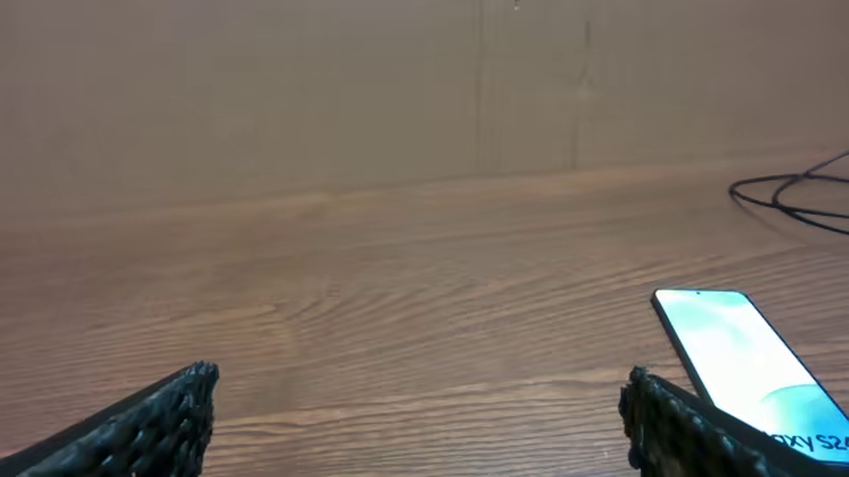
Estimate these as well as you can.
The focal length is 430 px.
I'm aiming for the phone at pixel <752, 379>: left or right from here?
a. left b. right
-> b
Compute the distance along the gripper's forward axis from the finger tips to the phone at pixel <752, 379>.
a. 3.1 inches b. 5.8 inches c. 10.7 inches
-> b
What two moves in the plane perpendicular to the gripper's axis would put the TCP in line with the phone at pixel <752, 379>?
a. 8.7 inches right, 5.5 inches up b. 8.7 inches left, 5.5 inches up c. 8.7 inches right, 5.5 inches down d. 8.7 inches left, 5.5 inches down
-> c
